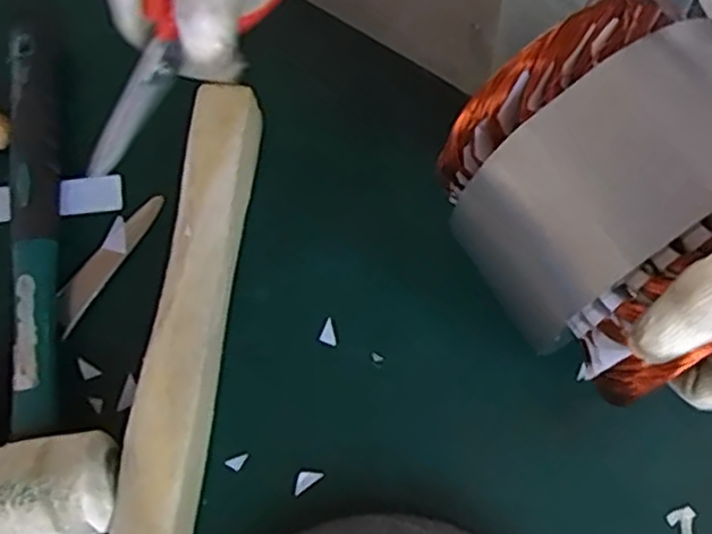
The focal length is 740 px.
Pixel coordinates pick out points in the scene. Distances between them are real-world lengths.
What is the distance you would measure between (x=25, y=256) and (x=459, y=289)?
0.224 meters

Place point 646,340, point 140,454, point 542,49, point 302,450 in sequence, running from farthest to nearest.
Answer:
point 302,450 > point 140,454 > point 542,49 > point 646,340

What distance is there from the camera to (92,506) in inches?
13.46

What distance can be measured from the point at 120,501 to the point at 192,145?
17.9cm

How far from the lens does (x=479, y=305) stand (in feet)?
1.330

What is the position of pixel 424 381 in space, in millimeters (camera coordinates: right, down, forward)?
(37, 61, 394)

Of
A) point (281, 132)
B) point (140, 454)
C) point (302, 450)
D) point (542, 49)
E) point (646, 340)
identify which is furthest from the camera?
point (281, 132)

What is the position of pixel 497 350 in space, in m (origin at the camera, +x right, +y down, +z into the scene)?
(0.077, 0.046, 0.401)

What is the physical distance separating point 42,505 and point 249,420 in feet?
0.324

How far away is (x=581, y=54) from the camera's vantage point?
295mm

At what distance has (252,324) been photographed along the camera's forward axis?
0.402 metres

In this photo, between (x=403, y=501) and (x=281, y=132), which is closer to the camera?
(x=403, y=501)

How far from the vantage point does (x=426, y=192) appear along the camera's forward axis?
0.422m

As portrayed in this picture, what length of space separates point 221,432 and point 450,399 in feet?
0.388

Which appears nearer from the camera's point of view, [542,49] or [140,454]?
[542,49]

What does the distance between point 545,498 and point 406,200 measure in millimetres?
177

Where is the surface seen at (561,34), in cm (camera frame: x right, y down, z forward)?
(8.5, -9.6, 29.8)

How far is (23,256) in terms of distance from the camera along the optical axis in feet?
1.301

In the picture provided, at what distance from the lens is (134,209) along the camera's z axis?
16.90 inches

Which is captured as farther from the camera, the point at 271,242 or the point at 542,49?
the point at 271,242

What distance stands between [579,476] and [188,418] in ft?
0.648

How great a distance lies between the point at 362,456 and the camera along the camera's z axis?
1.256 feet

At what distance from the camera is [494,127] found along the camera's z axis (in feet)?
1.019
